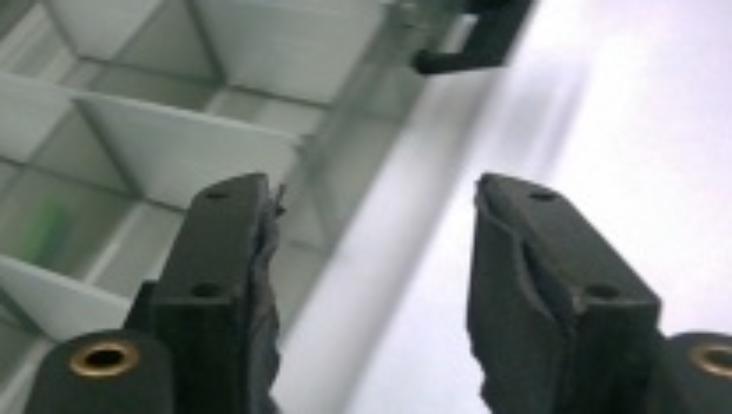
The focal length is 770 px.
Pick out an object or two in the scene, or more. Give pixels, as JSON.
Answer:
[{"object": "box", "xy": [12, 146]}]

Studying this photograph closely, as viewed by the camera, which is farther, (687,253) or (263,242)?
(687,253)

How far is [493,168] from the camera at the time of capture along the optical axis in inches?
8.32

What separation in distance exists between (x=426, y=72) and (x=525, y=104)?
0.039m

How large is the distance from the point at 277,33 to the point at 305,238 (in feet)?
0.225

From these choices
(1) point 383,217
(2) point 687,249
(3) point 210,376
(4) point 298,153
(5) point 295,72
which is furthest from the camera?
(5) point 295,72

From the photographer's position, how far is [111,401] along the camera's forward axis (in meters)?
0.067

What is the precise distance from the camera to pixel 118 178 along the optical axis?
0.699 feet

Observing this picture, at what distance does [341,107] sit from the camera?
0.175 m

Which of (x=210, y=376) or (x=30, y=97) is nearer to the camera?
(x=210, y=376)

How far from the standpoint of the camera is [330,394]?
6.89 inches

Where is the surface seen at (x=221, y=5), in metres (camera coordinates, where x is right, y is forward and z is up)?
(-0.041, 0.218, 0.056)

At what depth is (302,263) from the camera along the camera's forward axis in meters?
0.182

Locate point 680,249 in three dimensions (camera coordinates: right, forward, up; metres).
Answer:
(0.074, 0.187, -0.010)

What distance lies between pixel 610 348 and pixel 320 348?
10.8 cm

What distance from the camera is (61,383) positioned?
7.0cm

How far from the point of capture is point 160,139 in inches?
7.50
